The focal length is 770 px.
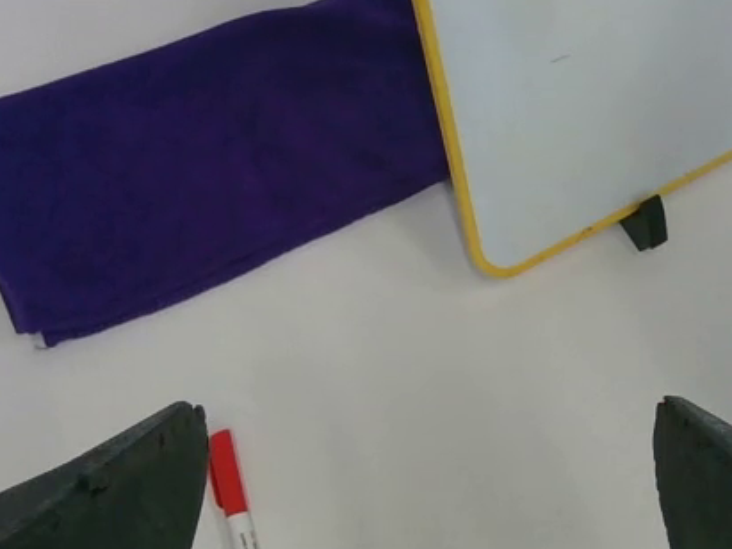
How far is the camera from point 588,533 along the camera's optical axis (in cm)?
38.1

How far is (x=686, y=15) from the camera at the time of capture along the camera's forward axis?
409mm

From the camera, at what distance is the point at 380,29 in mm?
498

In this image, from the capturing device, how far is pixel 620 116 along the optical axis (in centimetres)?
41.5

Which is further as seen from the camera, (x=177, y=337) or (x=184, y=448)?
(x=177, y=337)

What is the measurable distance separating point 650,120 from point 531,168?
0.083 metres

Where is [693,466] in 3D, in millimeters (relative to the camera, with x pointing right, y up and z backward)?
(53, -31, -119)

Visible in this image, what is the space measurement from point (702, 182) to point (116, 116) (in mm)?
363

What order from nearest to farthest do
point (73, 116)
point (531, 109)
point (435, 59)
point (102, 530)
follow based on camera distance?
point (102, 530) < point (435, 59) < point (531, 109) < point (73, 116)

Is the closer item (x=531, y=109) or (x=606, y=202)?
(x=531, y=109)

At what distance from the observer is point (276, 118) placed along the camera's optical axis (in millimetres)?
465

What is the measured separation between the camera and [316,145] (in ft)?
1.509

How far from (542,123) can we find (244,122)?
0.174m

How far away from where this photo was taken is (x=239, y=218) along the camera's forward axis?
1.430 feet

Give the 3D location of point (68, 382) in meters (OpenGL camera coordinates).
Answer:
(-0.148, -0.055, -0.398)

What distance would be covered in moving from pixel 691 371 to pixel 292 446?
23.0cm

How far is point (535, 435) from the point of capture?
403 mm

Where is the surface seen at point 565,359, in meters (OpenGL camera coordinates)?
(0.113, -0.048, -0.424)

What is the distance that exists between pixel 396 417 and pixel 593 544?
12.1 cm

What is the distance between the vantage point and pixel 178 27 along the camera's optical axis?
50.8cm

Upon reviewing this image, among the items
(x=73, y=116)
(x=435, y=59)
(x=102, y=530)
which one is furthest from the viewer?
(x=73, y=116)

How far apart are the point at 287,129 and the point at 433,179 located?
9.1cm
